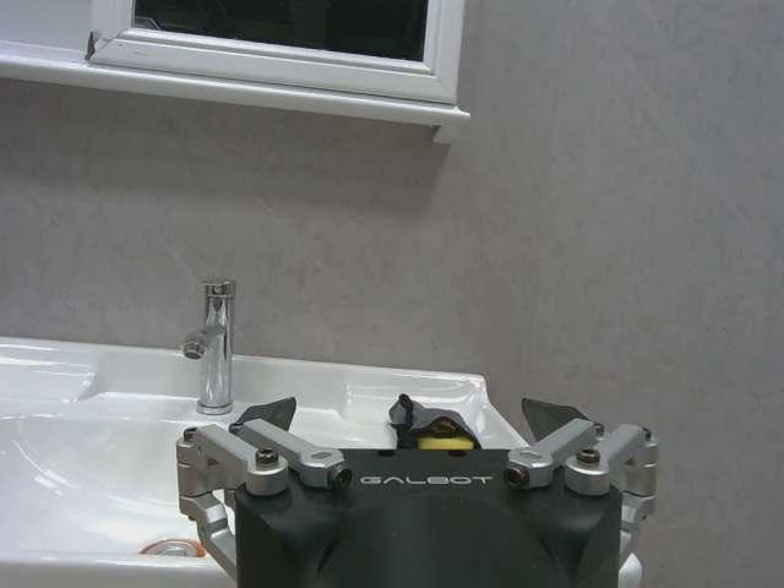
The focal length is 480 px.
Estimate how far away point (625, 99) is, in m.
0.749
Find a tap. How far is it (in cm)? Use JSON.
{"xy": [211, 343], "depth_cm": 61.2}
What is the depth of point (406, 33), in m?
0.663
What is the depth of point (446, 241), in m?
0.757
